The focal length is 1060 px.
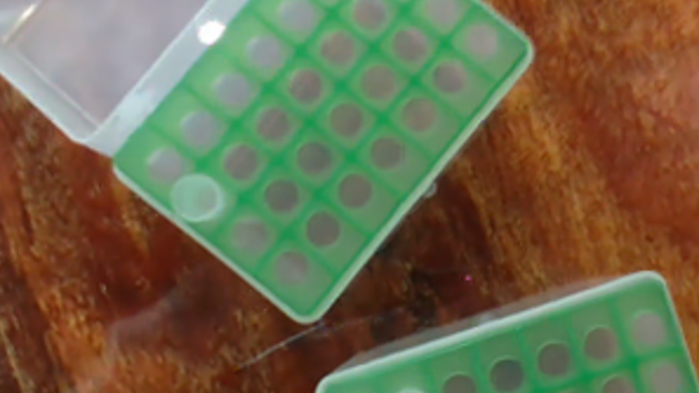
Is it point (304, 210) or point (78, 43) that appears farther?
point (78, 43)

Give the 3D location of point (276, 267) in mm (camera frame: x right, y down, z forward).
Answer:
(-24, 23, 357)

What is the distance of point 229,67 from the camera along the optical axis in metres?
0.362

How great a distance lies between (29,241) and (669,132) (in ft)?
0.968

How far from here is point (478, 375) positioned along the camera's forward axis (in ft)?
1.150

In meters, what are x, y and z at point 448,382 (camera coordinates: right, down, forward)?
(0.033, 0.062, 0.350)

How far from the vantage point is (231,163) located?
1.181 ft

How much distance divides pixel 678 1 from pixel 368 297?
201 millimetres

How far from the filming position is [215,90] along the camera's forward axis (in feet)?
1.186

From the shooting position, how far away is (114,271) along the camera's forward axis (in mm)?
495

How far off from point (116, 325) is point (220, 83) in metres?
0.174

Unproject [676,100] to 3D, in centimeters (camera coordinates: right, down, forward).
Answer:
(15.3, -4.5, 48.5)

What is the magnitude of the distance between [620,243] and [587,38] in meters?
0.097

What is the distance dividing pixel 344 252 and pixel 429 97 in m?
0.060

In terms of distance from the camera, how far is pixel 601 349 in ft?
1.144

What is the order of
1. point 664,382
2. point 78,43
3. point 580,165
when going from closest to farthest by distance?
point 664,382 < point 78,43 < point 580,165

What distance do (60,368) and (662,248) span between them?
27.8cm

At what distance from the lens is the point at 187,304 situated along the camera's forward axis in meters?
0.492

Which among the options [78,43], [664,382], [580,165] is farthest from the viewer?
[580,165]

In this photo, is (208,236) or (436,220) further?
(436,220)

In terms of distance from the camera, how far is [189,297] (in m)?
0.492

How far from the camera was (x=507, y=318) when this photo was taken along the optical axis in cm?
35.8

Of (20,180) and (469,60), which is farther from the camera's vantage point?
(20,180)
